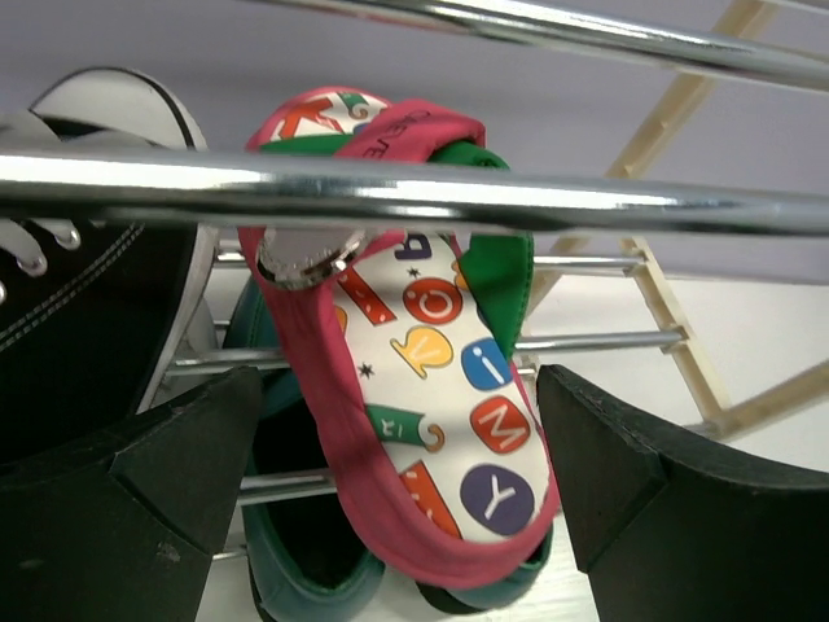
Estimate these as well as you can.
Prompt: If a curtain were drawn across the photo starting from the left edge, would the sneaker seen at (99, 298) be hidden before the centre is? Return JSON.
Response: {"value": "yes"}

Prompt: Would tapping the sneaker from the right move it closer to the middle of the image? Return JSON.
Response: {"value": "no"}

